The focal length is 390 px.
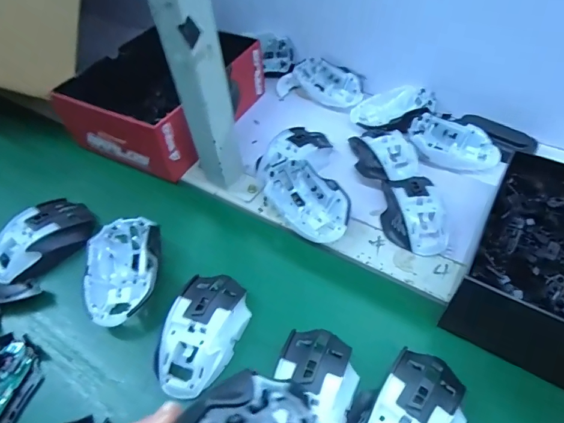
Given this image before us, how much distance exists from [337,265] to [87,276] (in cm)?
26.2

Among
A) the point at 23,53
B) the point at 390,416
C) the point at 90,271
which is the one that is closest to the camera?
the point at 390,416

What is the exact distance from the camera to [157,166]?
1.617 ft

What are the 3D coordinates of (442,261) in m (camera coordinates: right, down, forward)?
(0.170, 0.053, 0.411)

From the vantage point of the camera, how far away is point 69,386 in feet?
1.155

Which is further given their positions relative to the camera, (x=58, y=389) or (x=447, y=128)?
(x=447, y=128)

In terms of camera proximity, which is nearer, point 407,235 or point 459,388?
point 459,388

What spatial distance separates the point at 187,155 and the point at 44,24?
1.859 feet

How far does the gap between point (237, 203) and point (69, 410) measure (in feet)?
0.872

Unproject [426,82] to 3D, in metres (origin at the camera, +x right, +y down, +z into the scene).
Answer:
(0.226, -0.202, 0.606)

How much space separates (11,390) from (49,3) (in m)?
0.777

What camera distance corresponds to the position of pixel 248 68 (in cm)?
57.0

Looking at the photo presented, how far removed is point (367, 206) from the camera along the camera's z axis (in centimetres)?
46.6

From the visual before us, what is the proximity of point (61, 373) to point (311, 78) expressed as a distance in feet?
1.647

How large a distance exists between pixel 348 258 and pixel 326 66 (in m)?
0.334

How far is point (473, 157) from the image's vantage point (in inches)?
19.30

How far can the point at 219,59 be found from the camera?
38.4 centimetres

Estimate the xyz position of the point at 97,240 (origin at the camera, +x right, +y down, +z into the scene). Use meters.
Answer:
(-0.195, 0.031, 0.412)

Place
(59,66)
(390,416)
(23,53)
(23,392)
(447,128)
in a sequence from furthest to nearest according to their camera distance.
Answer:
(59,66), (23,53), (447,128), (23,392), (390,416)

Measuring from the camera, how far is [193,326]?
34.7 centimetres

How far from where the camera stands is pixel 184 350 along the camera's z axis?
1.129ft

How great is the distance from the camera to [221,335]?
0.349 metres
